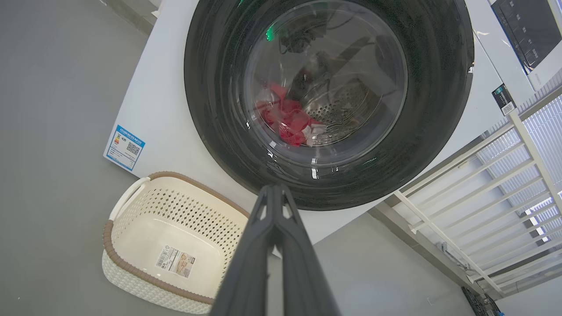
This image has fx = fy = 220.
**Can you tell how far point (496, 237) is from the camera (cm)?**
136.3 cm

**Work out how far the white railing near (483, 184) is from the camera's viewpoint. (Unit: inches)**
47.8 in

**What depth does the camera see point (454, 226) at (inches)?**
53.3 in

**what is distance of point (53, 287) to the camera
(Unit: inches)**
12.1 in

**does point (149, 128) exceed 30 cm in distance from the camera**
Yes

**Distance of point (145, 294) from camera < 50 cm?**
Yes

